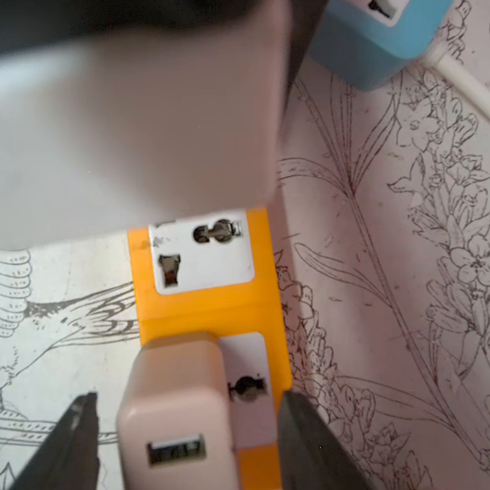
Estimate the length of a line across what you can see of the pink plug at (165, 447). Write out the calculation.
Actual size ≈ 2.4 cm
Edge pixels: (120, 454), (234, 438)
Size in pixels = √((234 − 120)² + (454 − 438)²) = 115 px
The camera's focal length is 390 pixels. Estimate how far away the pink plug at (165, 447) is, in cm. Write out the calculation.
Depth = focal length × actual size / size in pixels = 390 × 2.4 / 115 = 8.1 cm
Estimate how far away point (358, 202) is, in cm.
16.8
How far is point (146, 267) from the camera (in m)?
0.12
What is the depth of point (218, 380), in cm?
8.8
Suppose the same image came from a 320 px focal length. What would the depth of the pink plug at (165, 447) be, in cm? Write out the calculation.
Depth = focal length × actual size / size in pixels = 320 × 2.4 / 115 = 6.7 cm
